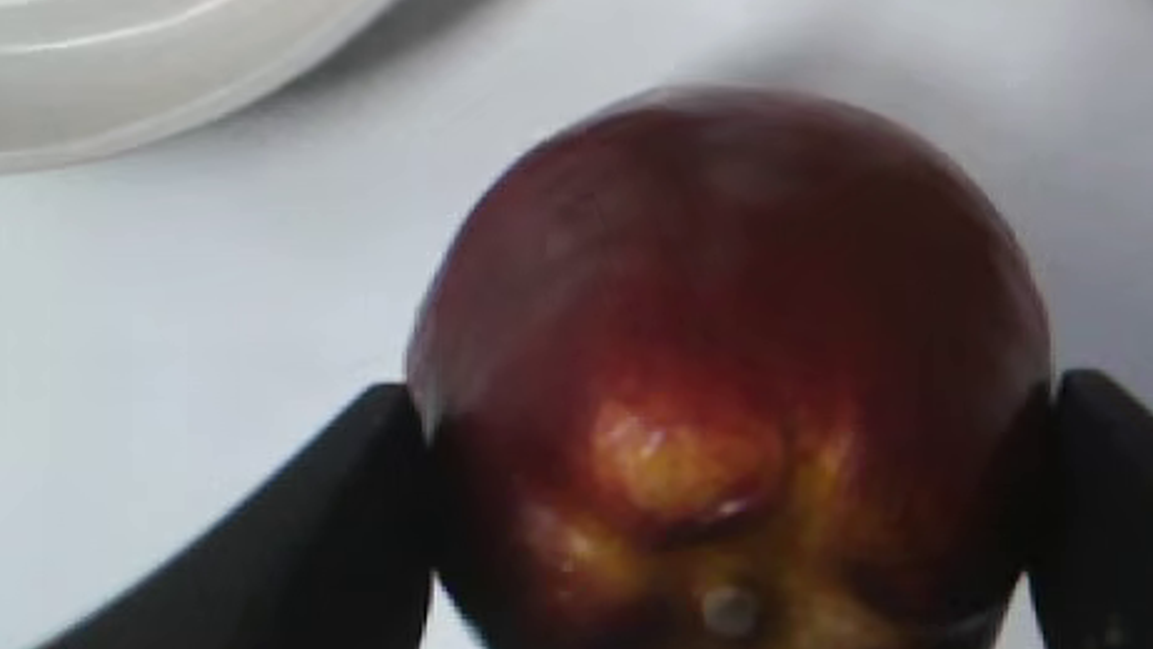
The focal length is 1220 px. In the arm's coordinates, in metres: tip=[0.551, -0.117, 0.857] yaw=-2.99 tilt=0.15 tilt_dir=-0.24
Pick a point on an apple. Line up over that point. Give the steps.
Apple: at (727, 435)
Spot straight below the gripper: (739, 483)
Gap right in the image ≈ 0.002 m
Gap up in the image ≈ 0.017 m
Image right, in the arm's axes = (cos(yaw), sin(yaw)) = (cos(-2.99), sin(-2.99)) = (-0.989, -0.151)
Image up, in the arm's axes = (-sin(yaw), cos(yaw)) = (0.151, -0.989)
Move = gap right × image right + gap up × image up = 0.002 × (-0.989, -0.151) + 0.017 × (0.151, -0.989) = (0.001, -0.017) m
Target = tip + move = (0.551, -0.117) + (0.001, -0.017) = (0.552, -0.134) m
Length of the move = √(0.001² + (-0.017)²) = 0.017 m
Lined up before moving (within 0.02 m)? 0.017 < 0.02, so yes
